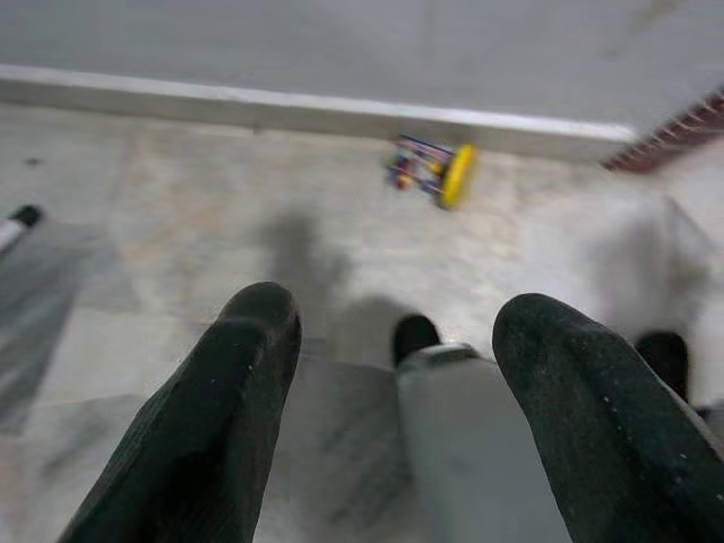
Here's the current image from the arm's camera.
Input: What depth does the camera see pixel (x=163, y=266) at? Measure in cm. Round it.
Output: approximately 67 cm
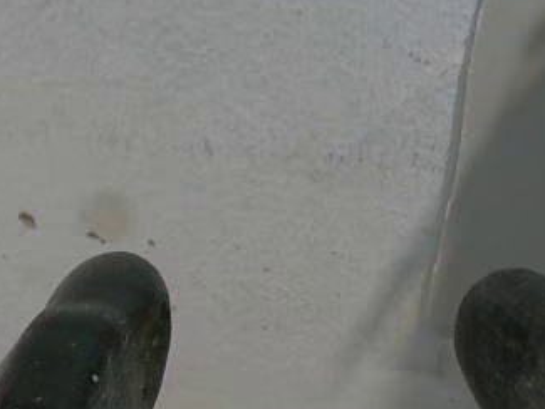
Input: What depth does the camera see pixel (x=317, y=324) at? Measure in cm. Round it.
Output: approximately 31 cm
